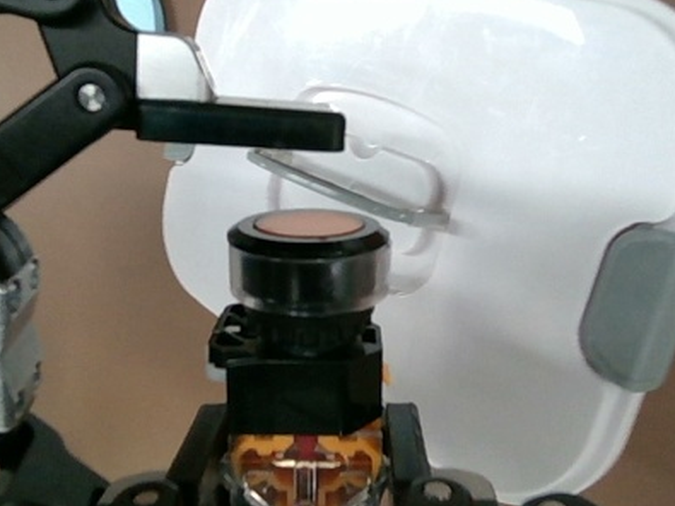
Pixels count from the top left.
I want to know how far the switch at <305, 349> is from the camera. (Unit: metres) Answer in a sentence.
The z-distance from the camera to the switch at <305, 349> is 0.135m.

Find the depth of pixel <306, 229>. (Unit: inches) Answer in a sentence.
The camera sees pixel <306, 229> at a depth of 5.5in.

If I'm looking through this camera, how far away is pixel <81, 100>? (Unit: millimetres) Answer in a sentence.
Along the camera's viewing axis, pixel <81, 100> is 129mm out.

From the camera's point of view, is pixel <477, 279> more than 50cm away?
No.

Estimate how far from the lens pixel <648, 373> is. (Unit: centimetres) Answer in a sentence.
From the viewpoint of this photo, pixel <648, 373> is 26.2cm away.

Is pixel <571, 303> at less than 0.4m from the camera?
Yes.

